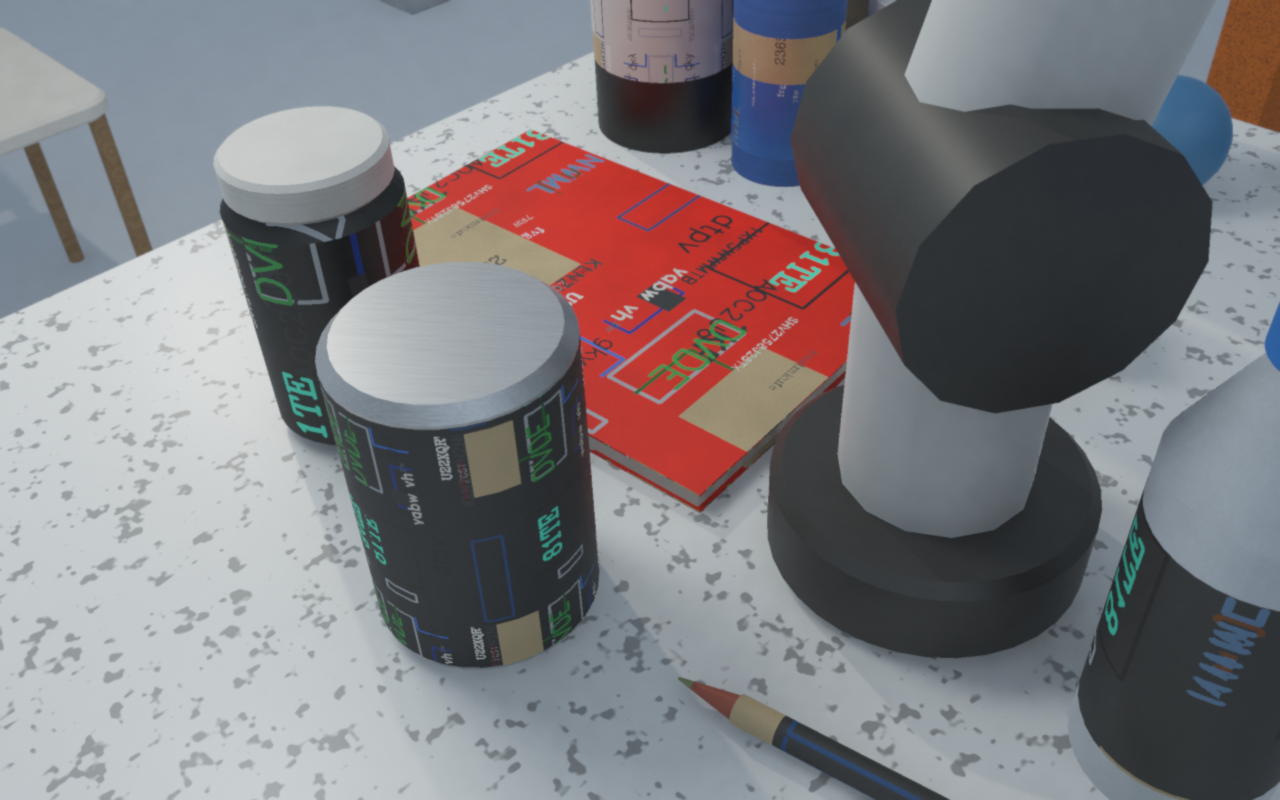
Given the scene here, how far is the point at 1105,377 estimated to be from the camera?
1.047ft

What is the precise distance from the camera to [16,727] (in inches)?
14.58

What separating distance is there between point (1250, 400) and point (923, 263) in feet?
0.254

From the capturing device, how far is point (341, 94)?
9.246 feet

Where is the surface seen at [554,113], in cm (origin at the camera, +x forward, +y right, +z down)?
(66.8, -4.8, -15.9)

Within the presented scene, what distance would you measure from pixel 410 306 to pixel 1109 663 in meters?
0.216

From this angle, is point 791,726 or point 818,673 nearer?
point 791,726

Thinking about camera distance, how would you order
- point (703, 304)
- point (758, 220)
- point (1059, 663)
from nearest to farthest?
point (1059, 663) < point (703, 304) < point (758, 220)

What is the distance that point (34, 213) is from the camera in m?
2.451

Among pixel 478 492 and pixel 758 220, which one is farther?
pixel 758 220

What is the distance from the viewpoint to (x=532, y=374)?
31.9 cm

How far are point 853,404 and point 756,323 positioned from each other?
13.8 cm

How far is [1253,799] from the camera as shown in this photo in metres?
0.322

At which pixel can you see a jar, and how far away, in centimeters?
[310,236], 39.8 centimeters

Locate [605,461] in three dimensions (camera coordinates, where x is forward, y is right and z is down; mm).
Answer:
(453, -13, 23)

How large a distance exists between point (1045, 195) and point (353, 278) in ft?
0.767

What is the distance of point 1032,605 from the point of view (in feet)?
1.198

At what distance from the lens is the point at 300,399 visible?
0.444 metres
